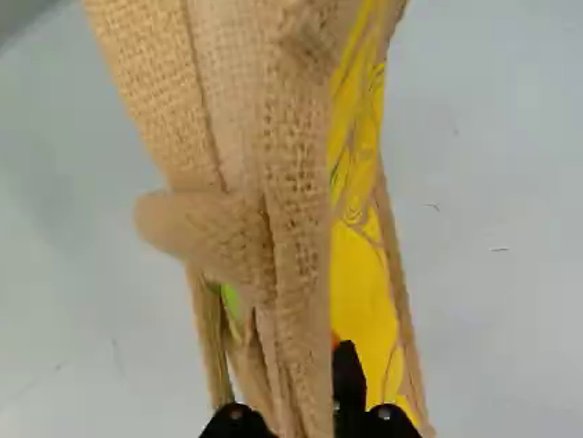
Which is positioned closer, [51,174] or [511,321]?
[511,321]

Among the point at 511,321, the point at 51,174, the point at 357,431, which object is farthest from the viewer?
the point at 51,174

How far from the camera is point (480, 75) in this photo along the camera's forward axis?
2.229ft

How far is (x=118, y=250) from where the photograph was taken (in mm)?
693

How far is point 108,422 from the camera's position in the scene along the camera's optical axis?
664 mm

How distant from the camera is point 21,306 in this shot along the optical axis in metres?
0.698

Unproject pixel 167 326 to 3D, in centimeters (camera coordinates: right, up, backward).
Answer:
(-25.8, -22.6, -67.2)

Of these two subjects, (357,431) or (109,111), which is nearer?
(357,431)

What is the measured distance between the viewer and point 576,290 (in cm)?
62.8

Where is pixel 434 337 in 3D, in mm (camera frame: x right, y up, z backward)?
(297, -245, -638)

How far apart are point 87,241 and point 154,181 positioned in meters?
0.185

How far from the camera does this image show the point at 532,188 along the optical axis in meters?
0.653

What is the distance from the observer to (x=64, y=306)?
0.692m

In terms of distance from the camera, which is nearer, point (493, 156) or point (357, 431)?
point (357, 431)

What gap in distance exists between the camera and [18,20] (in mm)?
747

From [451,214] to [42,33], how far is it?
2.936ft

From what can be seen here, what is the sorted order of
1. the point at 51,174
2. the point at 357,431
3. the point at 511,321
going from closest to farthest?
the point at 357,431
the point at 511,321
the point at 51,174

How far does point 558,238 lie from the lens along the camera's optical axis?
0.641 m

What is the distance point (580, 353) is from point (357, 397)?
0.783 m

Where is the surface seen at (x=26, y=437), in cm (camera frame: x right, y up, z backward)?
(-58.7, -48.0, -67.4)

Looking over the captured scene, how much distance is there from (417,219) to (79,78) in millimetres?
732

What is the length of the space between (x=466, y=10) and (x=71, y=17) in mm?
775

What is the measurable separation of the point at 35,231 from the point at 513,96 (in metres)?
1.002
